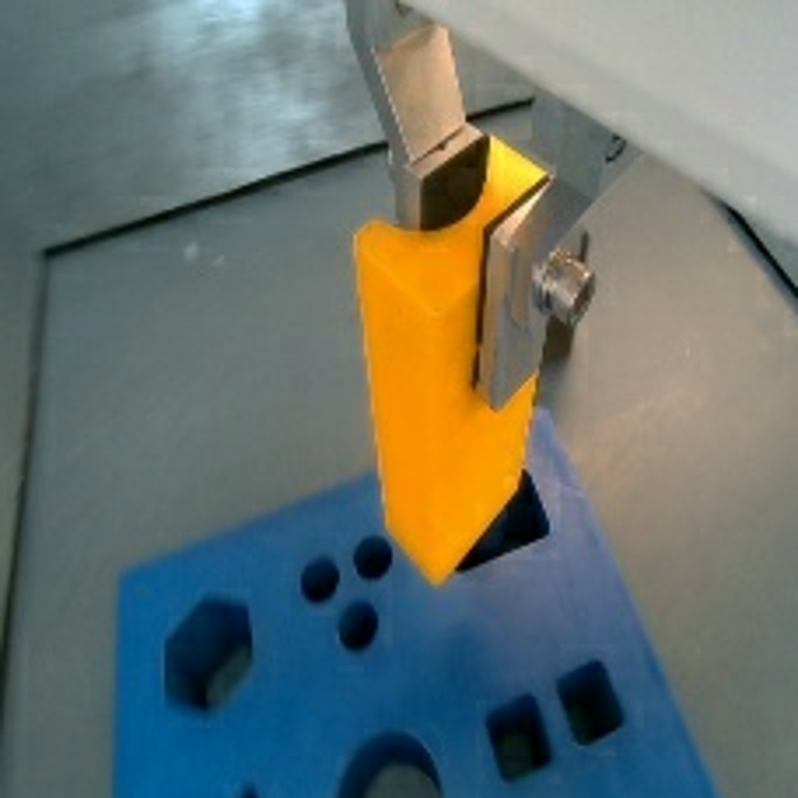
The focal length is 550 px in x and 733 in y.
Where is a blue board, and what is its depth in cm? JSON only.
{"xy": [267, 670], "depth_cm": 24.1}
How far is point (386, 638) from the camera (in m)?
0.245
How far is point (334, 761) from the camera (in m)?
0.223
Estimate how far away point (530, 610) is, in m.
0.248
